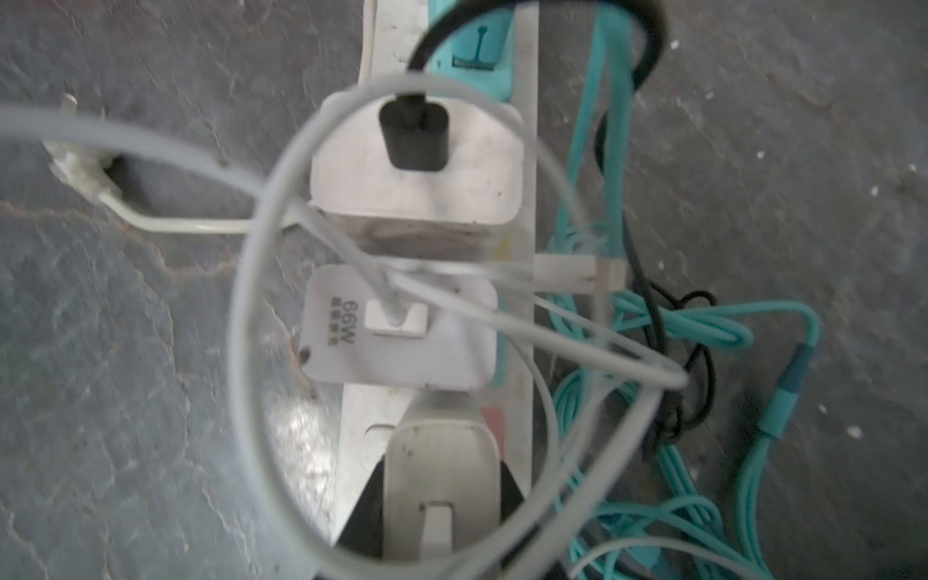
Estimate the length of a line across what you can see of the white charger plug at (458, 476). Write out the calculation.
Real size ≈ 2.6 cm
Edges: (384, 475), (501, 477)
Apparent size = sqrt((501 - 384)^2 + (477 - 475)^2) = 117 px
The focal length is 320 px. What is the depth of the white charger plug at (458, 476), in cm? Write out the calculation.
Distance from the camera = focal length * real size / apparent size = 320 * 2.6 / 117 = 7.1 cm
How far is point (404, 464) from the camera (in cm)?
7.2
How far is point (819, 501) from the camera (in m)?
0.149
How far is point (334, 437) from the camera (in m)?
0.159
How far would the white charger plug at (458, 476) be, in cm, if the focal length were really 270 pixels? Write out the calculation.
Distance from the camera = focal length * real size / apparent size = 270 * 2.6 / 117 = 6.0 cm
